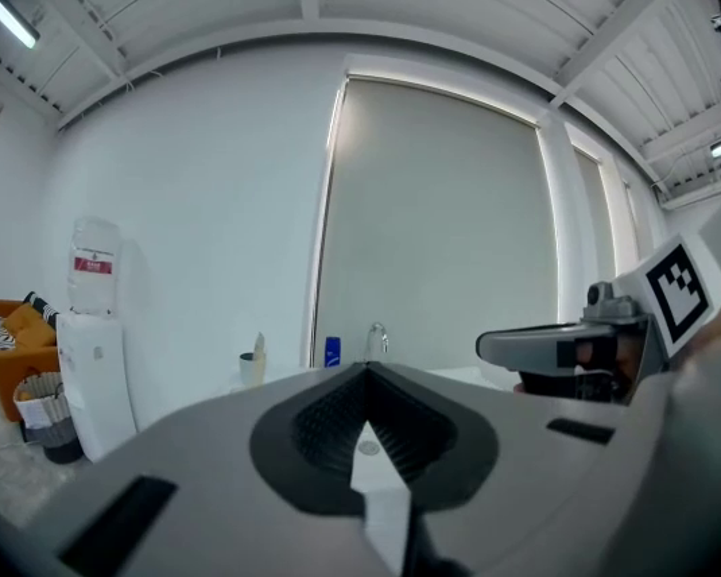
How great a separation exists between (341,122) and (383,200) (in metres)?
0.548

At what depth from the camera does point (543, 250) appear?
0.995 m

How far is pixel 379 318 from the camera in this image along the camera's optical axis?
2.990 ft

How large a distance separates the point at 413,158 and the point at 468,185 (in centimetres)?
34.7

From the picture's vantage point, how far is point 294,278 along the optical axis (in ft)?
2.435

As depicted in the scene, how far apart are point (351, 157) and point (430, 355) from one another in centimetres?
107.0

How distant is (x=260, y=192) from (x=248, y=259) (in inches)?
11.36

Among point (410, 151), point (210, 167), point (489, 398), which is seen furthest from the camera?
point (410, 151)

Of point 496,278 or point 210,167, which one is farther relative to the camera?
point 496,278

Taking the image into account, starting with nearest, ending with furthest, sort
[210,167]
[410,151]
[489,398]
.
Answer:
[489,398]
[210,167]
[410,151]

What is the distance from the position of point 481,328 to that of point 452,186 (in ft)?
2.522

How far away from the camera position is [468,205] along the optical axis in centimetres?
95.7

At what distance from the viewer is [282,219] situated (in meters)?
0.744

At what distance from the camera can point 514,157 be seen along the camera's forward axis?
998 millimetres

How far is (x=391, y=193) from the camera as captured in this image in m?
0.926

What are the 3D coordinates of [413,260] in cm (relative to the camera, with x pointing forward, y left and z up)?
(92.7, -24.8, 12.8)

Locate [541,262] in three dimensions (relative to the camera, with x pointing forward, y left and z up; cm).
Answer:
(99.1, -111.2, 13.6)

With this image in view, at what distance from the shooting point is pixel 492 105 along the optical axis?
952 millimetres

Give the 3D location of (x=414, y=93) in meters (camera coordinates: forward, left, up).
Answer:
(0.953, -0.353, 1.267)

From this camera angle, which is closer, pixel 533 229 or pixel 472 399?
pixel 472 399

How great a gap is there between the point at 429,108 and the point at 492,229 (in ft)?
2.863

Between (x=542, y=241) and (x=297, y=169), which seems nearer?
(x=297, y=169)

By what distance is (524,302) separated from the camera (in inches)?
38.36
